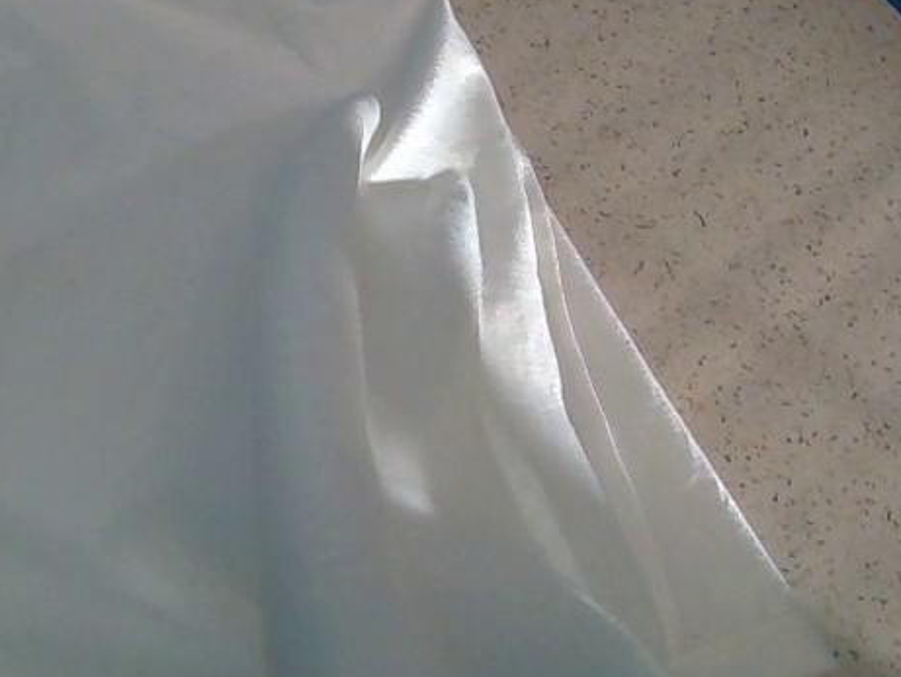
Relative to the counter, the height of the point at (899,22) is 0.0cm.
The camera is 24.8cm above the counter.
